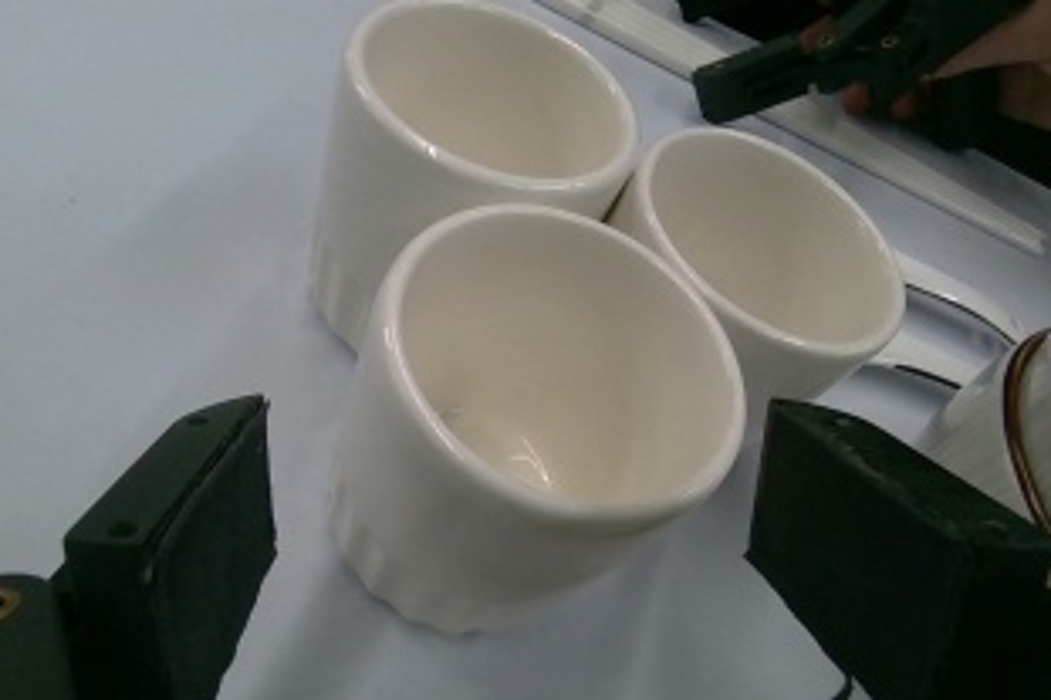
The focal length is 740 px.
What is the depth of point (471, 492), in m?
0.103
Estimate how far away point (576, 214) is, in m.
0.134
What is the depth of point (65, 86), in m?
0.211
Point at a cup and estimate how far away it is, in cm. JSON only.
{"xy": [542, 427], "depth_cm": 17.0}
